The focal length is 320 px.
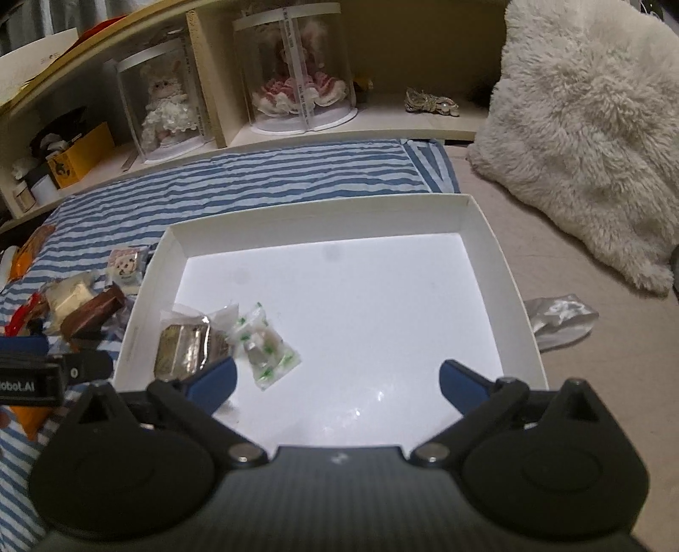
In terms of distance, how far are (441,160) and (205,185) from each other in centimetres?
34.1

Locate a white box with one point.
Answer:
[322, 212]

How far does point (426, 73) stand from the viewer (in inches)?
22.49

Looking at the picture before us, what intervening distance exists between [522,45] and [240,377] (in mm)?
499

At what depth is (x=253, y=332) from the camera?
245 mm

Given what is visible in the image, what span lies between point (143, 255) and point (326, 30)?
1.416 feet

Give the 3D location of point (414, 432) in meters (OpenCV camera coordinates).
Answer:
(0.055, 0.106, 0.210)

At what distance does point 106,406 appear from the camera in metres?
0.07

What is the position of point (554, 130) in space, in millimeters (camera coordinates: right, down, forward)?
(250, -184, 270)

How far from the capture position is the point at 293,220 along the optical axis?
308 millimetres

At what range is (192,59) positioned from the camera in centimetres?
38.1

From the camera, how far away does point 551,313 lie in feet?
0.84

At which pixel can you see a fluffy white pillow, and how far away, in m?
[586, 127], 0.236 m

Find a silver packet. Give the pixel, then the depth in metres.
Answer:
(556, 318), 0.253 metres

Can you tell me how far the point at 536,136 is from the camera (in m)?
0.29

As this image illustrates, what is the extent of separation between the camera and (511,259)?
317 mm

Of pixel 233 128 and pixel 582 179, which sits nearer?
pixel 582 179

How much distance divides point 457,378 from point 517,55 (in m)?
0.41

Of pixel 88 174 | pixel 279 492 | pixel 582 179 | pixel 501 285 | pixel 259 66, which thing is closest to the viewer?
pixel 279 492

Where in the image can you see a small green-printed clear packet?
(265,344)

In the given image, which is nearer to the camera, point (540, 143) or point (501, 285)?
point (501, 285)
